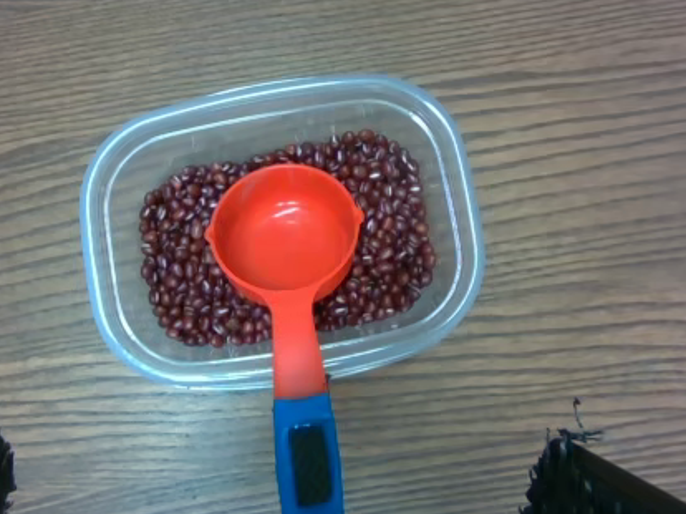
I'm trying to aim at the bowl at (x=236, y=123) — tell me the sideways and up/down shift. Answer in a sentence.
Answer: Getting the TCP in line with the bowl at (x=236, y=123) takes 19 millimetres left and 32 millimetres up.
distance camera the handle at (x=299, y=353)
Answer in a sentence.
Answer: The handle at (x=299, y=353) lies at roughly 205 millimetres from the camera.
Teleop check — nudging the hand 300 millimetres forward, would it still be short of the bowl at (x=236, y=123)? Yes or no?
Answer: no
lateral delta fingertips to the red plastic scoop at (x=287, y=219)
Answer in a sentence.
Answer: With respect to the gripper tips, the lateral displacement of the red plastic scoop at (x=287, y=219) is 4 millimetres right.
How far left or right of the fingertips is the handle at (x=299, y=353)? Answer in a sentence.
Answer: The left-right offset of the handle at (x=299, y=353) with respect to the end effector is 8 millimetres right.
Work out how far the red plastic scoop at (x=287, y=219) is from the camera's viewpoint. Answer in a sentence.
Answer: The distance from the camera to the red plastic scoop at (x=287, y=219) is 254 millimetres.
